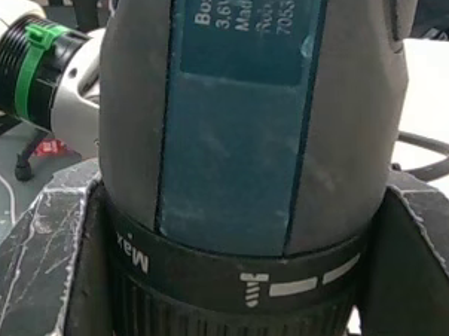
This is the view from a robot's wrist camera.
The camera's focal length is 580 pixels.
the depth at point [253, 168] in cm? 6.6 cm
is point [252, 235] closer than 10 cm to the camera yes
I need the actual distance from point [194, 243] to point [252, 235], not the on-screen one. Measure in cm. 0.7 cm
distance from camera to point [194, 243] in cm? 7.0 cm
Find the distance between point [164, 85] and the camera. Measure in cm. 6.4 cm
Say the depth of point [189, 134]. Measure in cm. 6.5 cm
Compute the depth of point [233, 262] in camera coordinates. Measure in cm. 7.1 cm
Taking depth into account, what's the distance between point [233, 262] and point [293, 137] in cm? 1.7 cm
